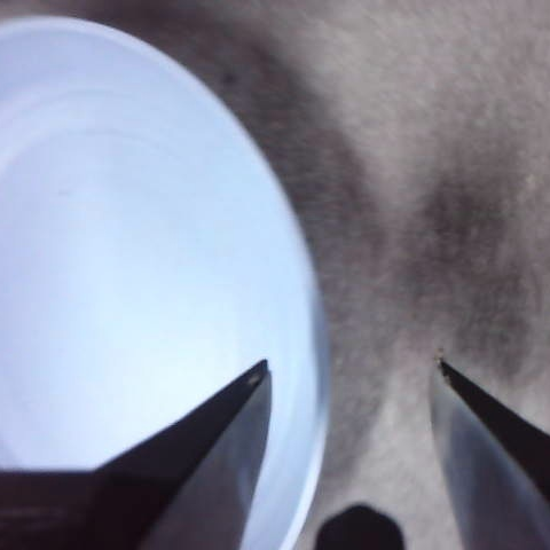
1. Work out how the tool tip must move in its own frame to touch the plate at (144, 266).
Left 69 mm / up 12 mm / forward 47 mm
